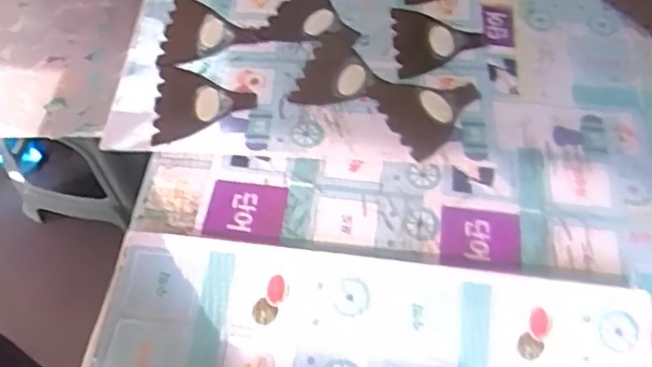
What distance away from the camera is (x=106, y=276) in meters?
1.581

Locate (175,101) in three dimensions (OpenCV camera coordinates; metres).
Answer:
(-0.192, -0.104, 0.802)

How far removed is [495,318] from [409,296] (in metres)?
0.083

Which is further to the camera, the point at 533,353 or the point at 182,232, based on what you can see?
the point at 182,232

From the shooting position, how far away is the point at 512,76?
810mm

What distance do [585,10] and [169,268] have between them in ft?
2.100

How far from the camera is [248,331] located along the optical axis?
0.635 m

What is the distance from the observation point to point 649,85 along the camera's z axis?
780 millimetres

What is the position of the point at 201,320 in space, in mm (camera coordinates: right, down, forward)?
(-124, 135, 643)

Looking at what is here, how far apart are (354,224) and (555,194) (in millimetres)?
228

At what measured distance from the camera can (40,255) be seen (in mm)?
1591

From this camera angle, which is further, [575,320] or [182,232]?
[182,232]

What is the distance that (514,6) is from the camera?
87.3 centimetres

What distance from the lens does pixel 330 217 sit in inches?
27.92

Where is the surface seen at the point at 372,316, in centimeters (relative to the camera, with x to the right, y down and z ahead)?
(4.6, 12.9, 63.0)

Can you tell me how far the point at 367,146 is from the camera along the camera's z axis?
2.471 ft

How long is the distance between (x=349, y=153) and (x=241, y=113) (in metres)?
0.151

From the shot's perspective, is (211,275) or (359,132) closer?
(211,275)

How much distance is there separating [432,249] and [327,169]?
0.153m

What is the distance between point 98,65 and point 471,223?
2.857ft

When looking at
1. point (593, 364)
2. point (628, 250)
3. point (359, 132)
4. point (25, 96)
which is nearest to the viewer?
point (593, 364)

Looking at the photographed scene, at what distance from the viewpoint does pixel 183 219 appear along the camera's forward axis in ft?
2.321

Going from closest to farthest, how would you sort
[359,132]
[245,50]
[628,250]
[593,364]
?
[593,364], [628,250], [359,132], [245,50]
